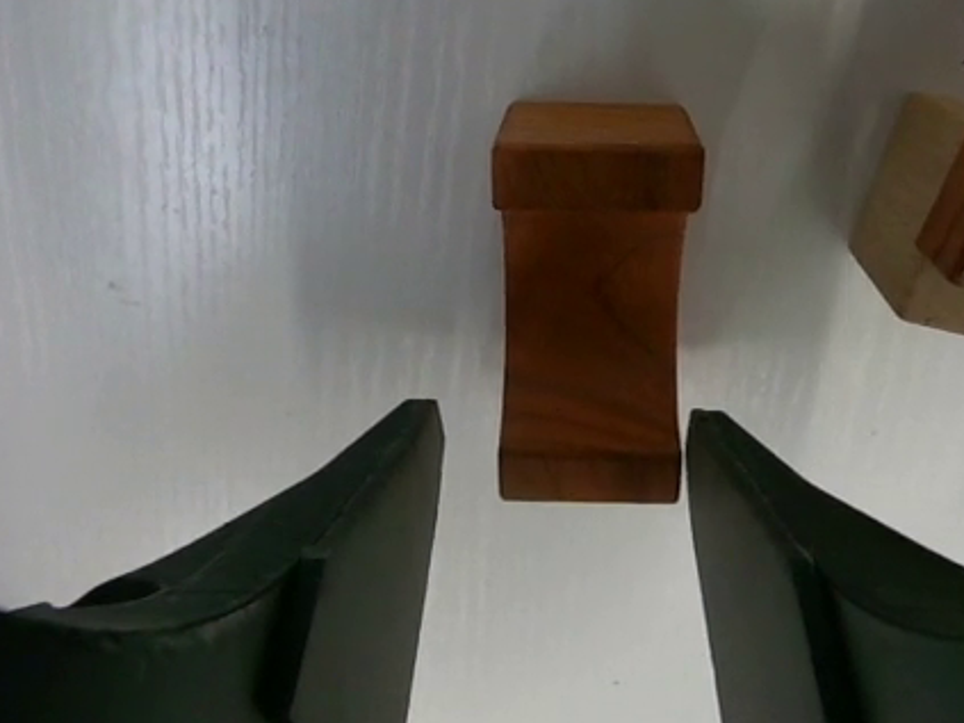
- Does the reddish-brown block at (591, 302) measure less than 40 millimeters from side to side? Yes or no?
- Yes
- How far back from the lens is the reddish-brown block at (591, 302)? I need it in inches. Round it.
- About 6 inches
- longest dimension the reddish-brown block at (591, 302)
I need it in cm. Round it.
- About 6 centimeters
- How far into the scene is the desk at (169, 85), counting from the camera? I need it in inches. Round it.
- About 6 inches
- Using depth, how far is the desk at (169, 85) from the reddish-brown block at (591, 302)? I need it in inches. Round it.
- About 3 inches
